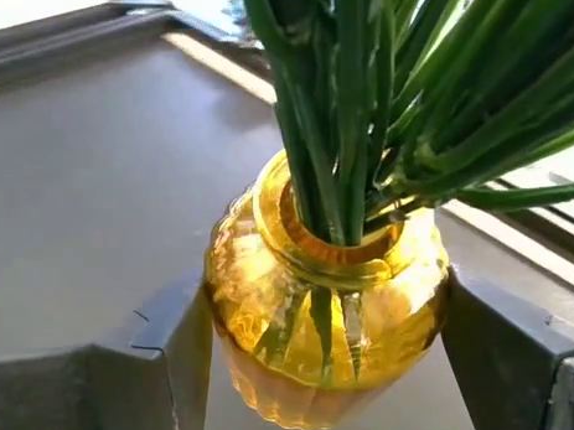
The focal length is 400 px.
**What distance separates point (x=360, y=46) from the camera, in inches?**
Its depth is about 2.1 in.

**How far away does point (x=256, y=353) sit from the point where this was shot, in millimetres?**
Point (x=256, y=353) sits about 85 mm away.

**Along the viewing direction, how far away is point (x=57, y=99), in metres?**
0.356 m, roughly.

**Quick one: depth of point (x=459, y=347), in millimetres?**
The depth is 88 mm.

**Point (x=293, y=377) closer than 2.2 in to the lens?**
no

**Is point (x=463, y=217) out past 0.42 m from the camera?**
no

